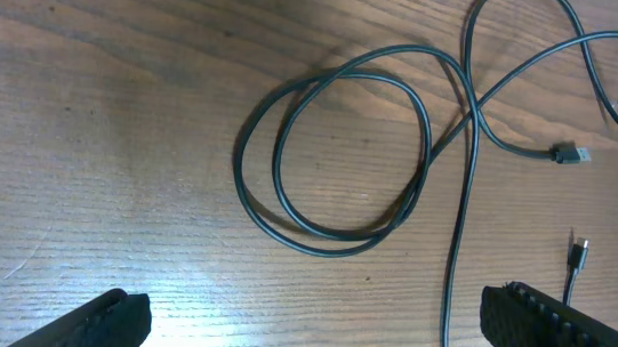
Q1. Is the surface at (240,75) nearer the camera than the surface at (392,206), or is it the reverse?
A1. That's the surface at (240,75).

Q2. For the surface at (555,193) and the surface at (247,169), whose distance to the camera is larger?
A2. The surface at (555,193) is the more distant one.

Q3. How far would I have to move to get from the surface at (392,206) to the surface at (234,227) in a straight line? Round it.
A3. I'd say 0.11 meters.

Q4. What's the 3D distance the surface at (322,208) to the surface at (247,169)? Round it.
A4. Straight line: 0.05 meters.

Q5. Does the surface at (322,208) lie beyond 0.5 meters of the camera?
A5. No

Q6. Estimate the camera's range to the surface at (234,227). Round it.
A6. It's about 0.21 meters away.

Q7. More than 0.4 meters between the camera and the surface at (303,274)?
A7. No

